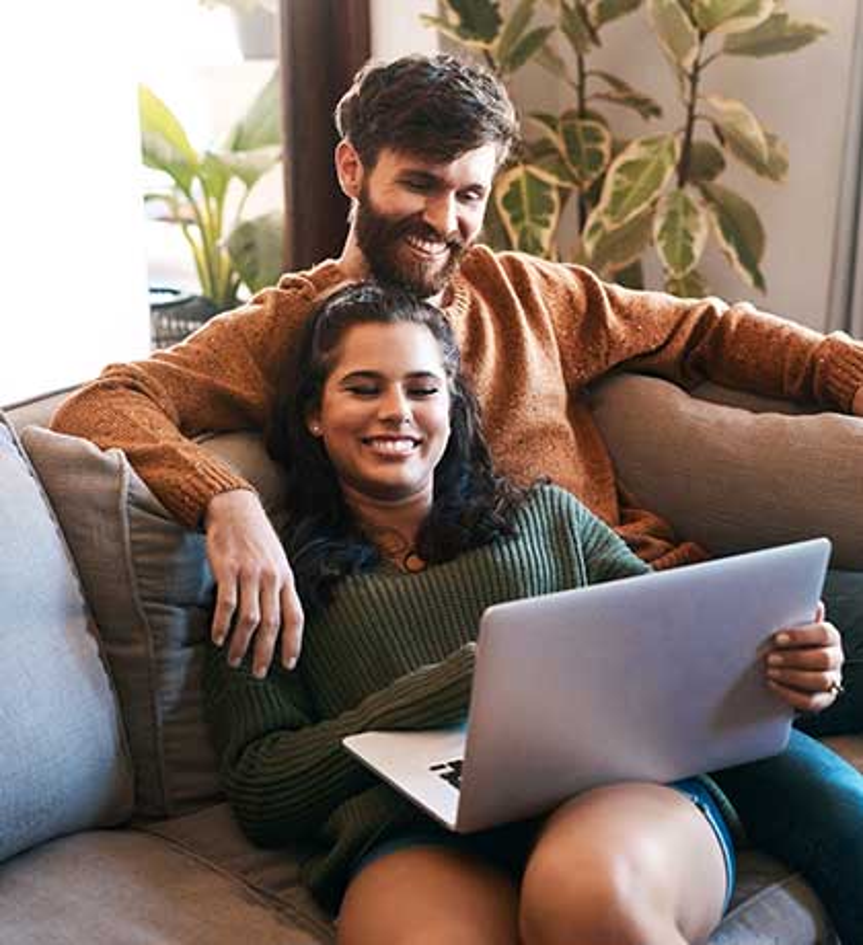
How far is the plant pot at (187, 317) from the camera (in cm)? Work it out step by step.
Edges: (149, 309), (218, 309)
Real size ≈ 16.4 cm
Size in pixels = 218 - 149 = 69 px
Focal length ≈ 1440 px
Distance from the camera = focal length × real size / size in pixels = 1440 × 16.4 / 69 = 342.3 cm
